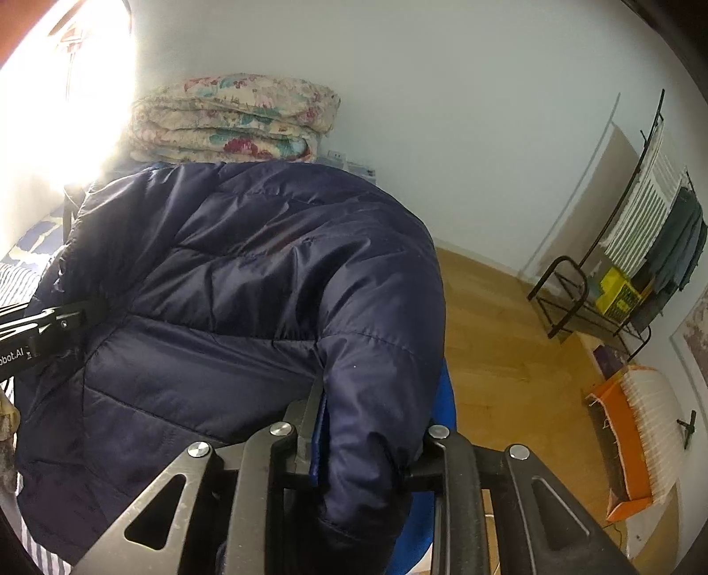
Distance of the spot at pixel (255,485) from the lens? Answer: approx. 5.1 centimetres
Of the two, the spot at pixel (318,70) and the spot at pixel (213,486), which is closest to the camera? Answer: the spot at pixel (213,486)
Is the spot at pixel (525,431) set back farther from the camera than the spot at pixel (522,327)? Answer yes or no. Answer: no
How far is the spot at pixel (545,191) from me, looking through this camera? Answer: approx. 121.0 centimetres
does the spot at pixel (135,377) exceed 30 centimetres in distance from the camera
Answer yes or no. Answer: no
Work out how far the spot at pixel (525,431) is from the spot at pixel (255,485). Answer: approx. 104.2 centimetres
